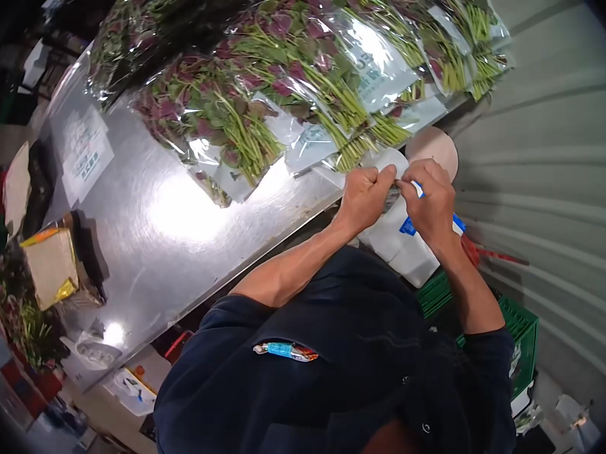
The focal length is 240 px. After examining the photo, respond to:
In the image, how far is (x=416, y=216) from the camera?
0.993 ft

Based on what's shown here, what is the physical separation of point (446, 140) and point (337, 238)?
2.903ft

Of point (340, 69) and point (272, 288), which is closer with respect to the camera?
point (272, 288)

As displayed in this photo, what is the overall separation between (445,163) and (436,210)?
80.0cm

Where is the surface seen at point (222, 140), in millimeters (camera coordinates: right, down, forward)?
(-170, -184, 451)

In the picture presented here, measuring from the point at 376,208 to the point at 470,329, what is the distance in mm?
253

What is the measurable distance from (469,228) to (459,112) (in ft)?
2.830

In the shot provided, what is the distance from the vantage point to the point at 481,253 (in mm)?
1146

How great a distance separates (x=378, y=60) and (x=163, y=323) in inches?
34.56

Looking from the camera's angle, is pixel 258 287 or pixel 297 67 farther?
pixel 297 67

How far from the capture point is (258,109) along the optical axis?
0.460m

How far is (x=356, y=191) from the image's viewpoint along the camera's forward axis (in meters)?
0.307

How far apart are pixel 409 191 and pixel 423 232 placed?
0.062 m

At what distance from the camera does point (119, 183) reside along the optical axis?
1.705ft

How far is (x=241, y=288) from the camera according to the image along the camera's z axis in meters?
0.332

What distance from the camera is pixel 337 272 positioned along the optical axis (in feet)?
1.284

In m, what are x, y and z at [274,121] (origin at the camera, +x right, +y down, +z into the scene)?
(-0.062, -0.230, 0.473)

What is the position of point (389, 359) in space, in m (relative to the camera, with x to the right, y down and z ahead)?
(0.084, 0.130, 0.191)

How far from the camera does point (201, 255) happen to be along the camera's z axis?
543 mm

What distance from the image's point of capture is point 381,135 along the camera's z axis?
48.1 cm
